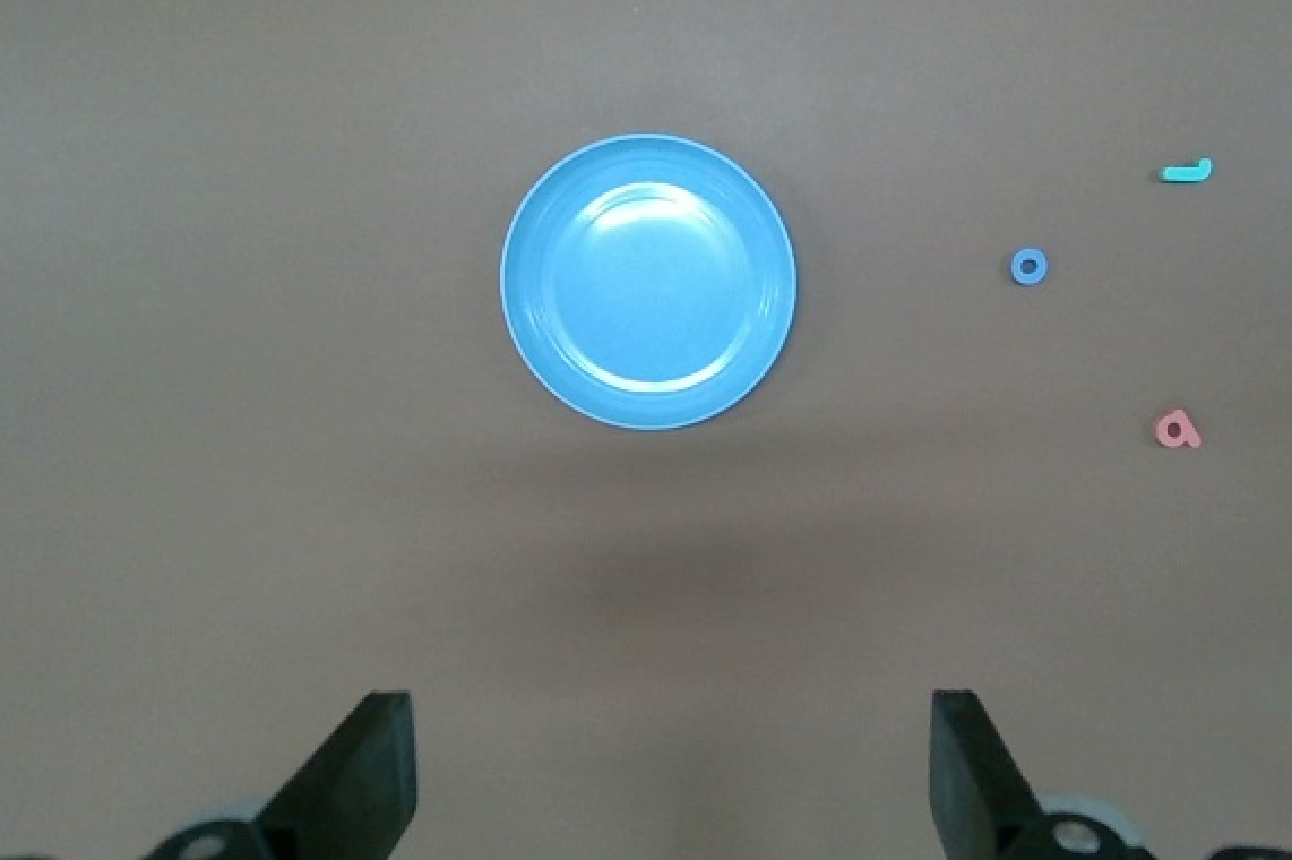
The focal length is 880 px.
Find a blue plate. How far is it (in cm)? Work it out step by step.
Pixel: (646, 250)
Edge pixels: (501, 281), (795, 281)
Size in pixels = 795 - 501 = 294 px
Physical size ≈ 19.8 cm
Depth = focal length * physical size / size in pixels = 880 * 19.8 / 294 = 59.3 cm
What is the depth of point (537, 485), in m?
0.634
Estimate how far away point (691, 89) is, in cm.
59.0
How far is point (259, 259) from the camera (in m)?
0.607
